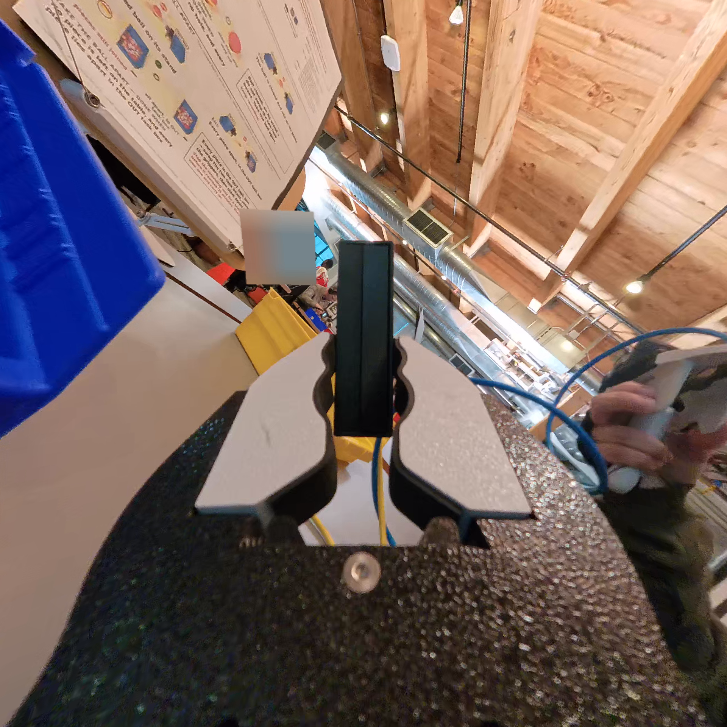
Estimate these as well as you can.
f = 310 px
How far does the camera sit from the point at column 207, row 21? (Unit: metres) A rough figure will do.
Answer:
0.35 m
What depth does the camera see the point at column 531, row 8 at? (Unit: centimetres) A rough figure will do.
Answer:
210 cm
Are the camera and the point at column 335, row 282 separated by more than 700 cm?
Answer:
no
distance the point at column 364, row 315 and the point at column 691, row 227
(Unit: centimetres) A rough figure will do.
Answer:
351 cm
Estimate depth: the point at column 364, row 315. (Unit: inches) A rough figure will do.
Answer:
5 in
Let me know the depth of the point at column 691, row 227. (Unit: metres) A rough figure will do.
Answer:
2.34 m
